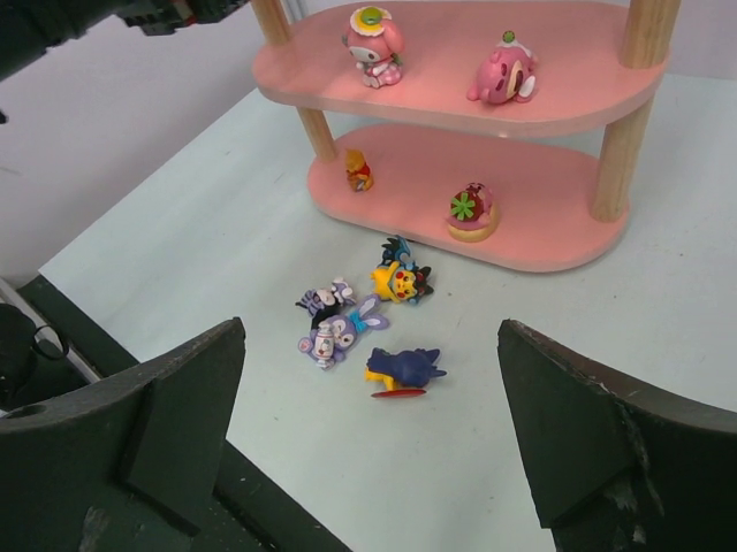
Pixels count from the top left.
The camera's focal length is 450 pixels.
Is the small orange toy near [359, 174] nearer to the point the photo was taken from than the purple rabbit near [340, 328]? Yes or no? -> No
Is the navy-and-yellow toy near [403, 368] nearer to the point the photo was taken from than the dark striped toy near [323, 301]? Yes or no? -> Yes
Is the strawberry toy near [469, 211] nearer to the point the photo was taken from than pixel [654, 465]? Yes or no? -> No
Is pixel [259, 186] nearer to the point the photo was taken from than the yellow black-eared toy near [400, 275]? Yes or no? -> No
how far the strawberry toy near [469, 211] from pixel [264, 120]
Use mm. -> Somewhere around 489 millimetres.
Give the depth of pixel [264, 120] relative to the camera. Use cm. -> I'd estimate 77.4 centimetres.
